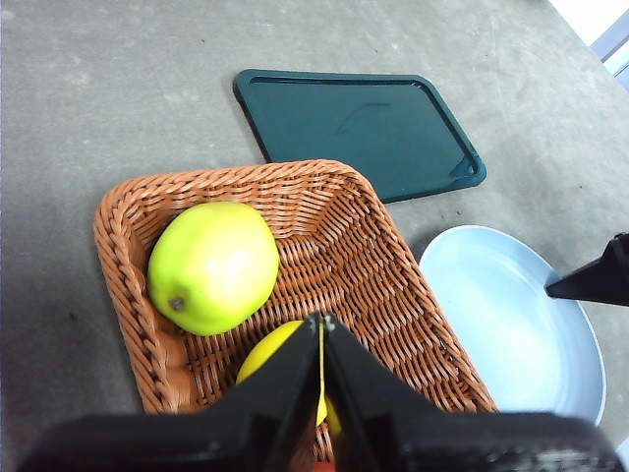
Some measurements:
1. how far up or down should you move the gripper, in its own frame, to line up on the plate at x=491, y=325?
150 millimeters down
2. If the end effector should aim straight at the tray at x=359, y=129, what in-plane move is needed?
39 millimeters right, 13 millimeters up
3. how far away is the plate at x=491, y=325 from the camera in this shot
about 413 millimeters
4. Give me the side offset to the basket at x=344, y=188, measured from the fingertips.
17 millimeters right
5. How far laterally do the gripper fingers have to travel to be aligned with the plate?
157 millimeters right
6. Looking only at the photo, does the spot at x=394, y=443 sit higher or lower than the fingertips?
lower
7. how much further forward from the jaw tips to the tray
about 367 millimeters
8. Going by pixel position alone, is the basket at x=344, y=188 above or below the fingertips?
above
